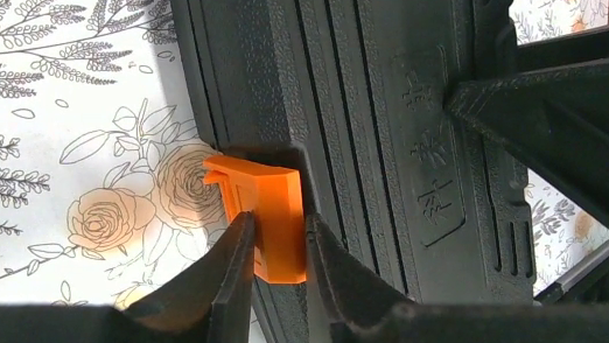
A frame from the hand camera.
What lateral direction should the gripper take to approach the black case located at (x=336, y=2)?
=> right
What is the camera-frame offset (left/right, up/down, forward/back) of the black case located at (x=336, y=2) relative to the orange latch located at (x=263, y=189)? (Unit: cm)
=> right 2.3, up 6.1 and forward 1.2
